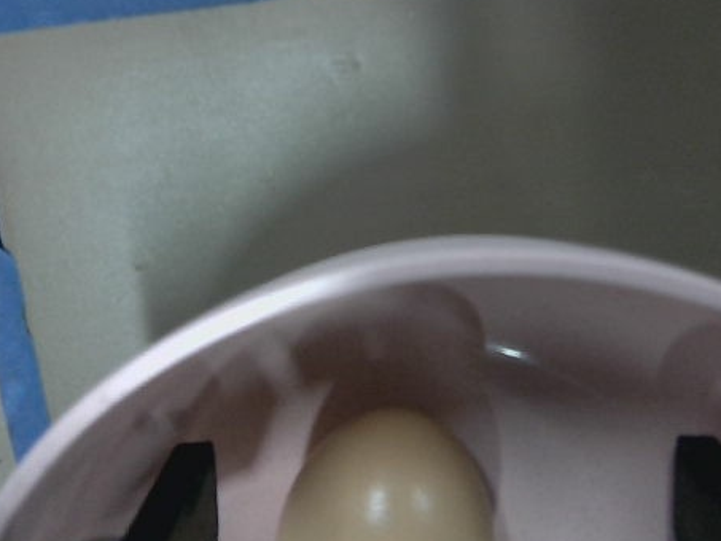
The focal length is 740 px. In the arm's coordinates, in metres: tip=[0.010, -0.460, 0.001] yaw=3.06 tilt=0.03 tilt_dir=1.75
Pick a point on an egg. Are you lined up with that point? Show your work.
Egg: at (387, 494)
Spot straight below the gripper: (438, 459)
Offset right in the picture ~ -0.012 m
Offset up in the picture ~ 0.008 m (as if seen from straight overhead; perspective puts the point's pixel below the landing spot)
Picture right, in the arm's axes = (cos(yaw), sin(yaw)) = (cos(3.06), sin(3.06)) = (-0.997, 0.082)
Picture up, in the arm's axes = (-sin(yaw), cos(yaw)) = (-0.082, -0.997)
Move = offset right * picture right + offset up * picture up = -0.012 * (-0.997, 0.082) + 0.008 * (-0.082, -0.997) = (0.011, -0.009) m
New position = tip + move = (0.010, -0.460) + (0.011, -0.009) = (0.021, -0.469) m
Distance to move = sqrt(0.011**2 + (-0.009)**2) = 0.014 m
Lined up (within 0.02 m)? 0.014 < 0.02, so yes
